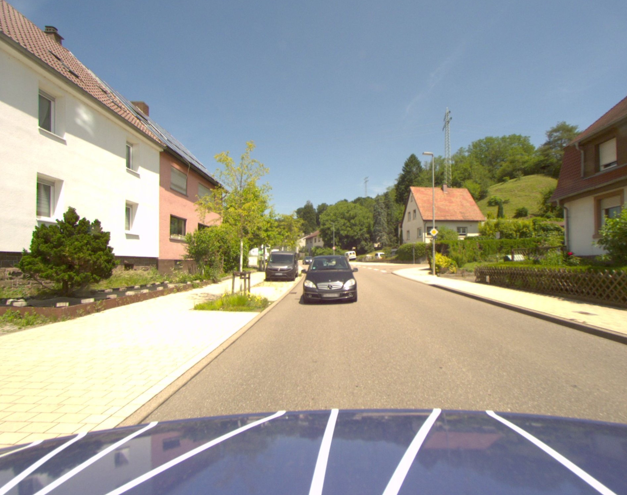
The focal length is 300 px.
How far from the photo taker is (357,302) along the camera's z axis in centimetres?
1053

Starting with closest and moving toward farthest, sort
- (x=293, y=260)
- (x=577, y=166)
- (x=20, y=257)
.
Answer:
1. (x=20, y=257)
2. (x=577, y=166)
3. (x=293, y=260)

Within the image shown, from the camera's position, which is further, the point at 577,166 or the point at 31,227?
the point at 577,166

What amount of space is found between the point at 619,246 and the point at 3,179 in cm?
1603

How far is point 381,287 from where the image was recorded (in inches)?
591

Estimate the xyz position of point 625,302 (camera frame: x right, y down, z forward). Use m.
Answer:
(7.23, 1.27, 6.36)

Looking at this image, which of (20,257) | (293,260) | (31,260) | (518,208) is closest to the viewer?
(31,260)

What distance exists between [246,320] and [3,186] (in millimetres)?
7447

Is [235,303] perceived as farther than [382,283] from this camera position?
No

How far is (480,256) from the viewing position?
89.8 feet

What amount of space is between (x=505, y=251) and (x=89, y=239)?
3106 centimetres

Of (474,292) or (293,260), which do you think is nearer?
(474,292)

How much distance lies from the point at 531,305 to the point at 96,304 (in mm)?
12147

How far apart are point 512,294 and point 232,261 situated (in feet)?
51.3

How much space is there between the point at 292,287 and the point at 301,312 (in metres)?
6.73

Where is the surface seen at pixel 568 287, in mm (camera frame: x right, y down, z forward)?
(7444, 1171, 8162)

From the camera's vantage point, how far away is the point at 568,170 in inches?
544

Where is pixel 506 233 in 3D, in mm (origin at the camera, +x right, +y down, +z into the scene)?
(24407, -1801, 36079)

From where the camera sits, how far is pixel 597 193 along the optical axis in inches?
456

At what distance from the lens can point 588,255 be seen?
40.7 ft

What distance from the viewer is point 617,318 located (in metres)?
6.10

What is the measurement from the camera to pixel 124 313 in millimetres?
8519

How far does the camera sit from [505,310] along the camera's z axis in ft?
25.1
